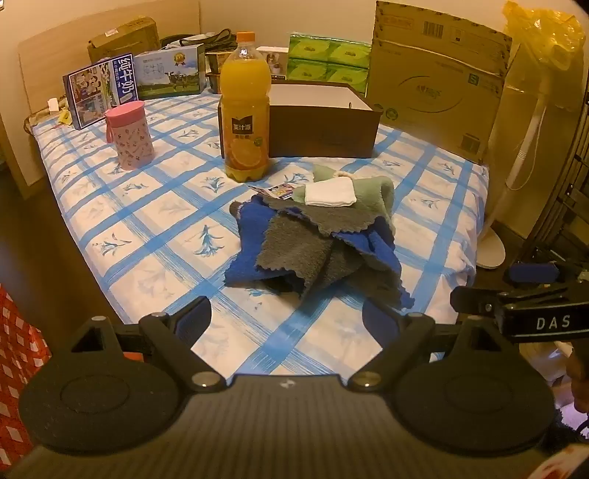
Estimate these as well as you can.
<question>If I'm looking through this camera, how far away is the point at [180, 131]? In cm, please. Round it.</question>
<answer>68 centimetres.</answer>
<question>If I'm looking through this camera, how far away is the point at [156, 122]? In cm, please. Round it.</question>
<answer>73 centimetres.</answer>
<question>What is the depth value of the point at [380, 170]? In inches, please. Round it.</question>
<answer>22 inches.</answer>
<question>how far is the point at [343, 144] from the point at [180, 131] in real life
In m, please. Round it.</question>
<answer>0.43 metres.</answer>
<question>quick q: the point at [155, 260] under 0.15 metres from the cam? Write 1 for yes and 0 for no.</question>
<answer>0</answer>
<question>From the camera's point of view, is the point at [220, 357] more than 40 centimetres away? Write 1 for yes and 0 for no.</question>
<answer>0</answer>
